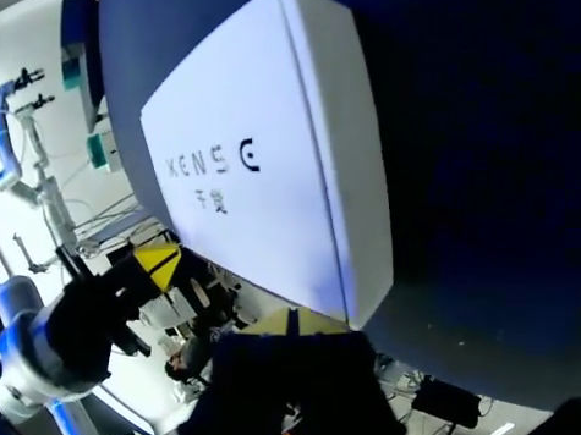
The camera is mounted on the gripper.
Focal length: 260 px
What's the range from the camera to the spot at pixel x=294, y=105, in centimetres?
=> Around 7.7 centimetres.
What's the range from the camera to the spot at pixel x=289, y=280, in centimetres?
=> Around 12.9 centimetres.
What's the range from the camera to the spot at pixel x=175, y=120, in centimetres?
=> Around 14.1 centimetres.
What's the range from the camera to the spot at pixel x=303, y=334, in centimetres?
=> Around 8.4 centimetres.
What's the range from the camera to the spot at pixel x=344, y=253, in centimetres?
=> Around 9.4 centimetres.
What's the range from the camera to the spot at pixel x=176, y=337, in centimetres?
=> Around 308.5 centimetres.
